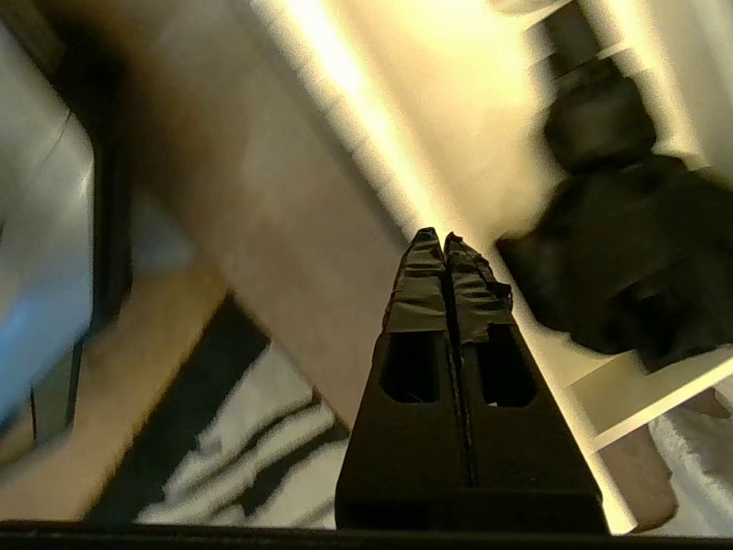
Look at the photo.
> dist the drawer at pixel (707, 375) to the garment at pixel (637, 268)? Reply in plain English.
Somewhere around 0.136 m.
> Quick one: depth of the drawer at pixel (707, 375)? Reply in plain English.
About 0.338 m from the camera.
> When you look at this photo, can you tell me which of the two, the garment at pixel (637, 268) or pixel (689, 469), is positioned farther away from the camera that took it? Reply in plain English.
Pixel (689, 469) is further.
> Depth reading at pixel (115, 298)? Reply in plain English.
The camera is 0.463 m from pixel (115, 298).
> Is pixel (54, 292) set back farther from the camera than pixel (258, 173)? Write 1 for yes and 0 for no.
0
